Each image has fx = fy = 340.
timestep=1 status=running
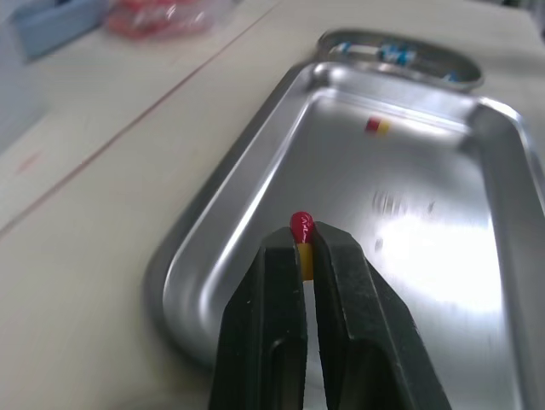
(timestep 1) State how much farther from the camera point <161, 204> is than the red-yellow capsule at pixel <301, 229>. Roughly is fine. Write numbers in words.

One hundred eight millimetres.

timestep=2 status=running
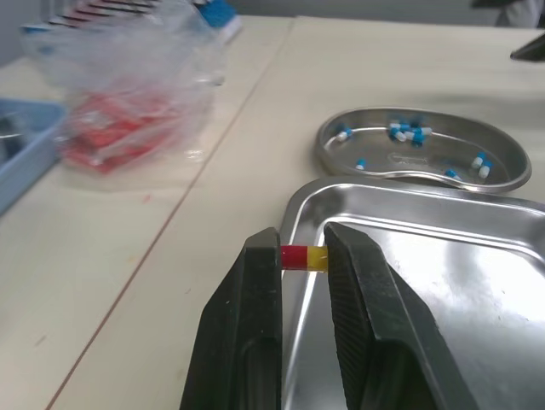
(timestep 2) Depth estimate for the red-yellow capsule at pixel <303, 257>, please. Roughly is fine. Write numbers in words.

Ninety-three millimetres.

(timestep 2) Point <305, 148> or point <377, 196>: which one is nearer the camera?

Point <377, 196>.

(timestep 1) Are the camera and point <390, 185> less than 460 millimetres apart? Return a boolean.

True

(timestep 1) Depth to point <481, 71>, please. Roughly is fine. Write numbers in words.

Three hundred fifty-one millimetres.

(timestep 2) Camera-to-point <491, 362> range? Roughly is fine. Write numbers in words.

One hundred eighty-three millimetres.

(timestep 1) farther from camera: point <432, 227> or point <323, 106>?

Point <323, 106>.

